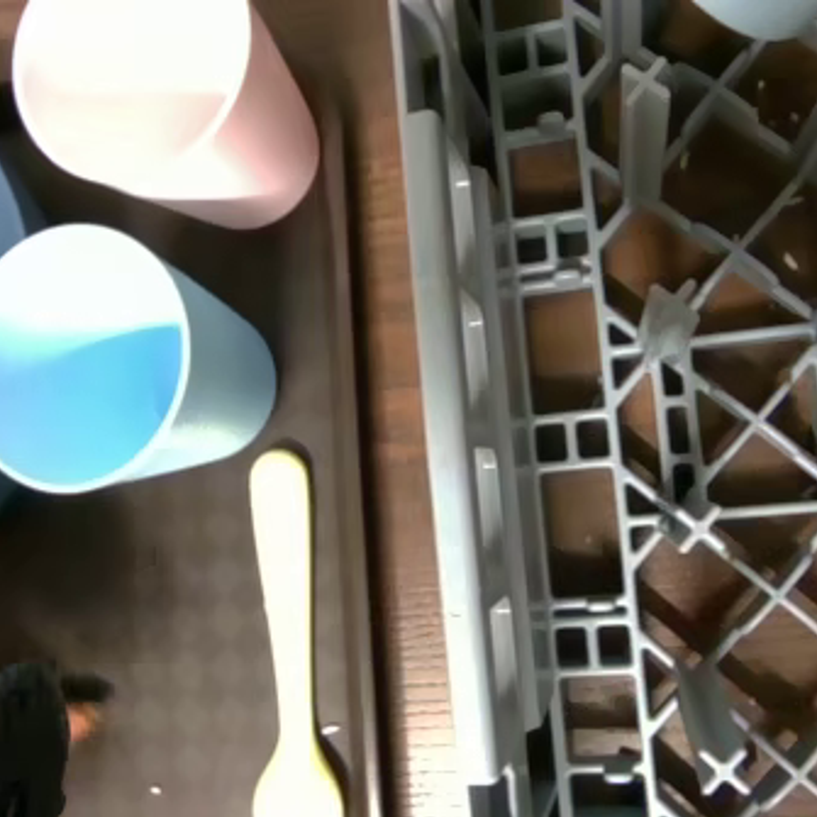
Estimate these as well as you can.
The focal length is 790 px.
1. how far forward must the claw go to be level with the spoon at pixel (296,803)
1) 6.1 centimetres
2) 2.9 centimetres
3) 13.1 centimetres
3) 13.1 centimetres
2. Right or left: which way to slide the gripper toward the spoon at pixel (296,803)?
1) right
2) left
2) left
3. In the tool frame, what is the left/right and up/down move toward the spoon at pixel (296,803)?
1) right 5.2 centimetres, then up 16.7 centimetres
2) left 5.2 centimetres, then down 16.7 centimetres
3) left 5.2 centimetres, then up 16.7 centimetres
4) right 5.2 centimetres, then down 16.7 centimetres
2) left 5.2 centimetres, then down 16.7 centimetres
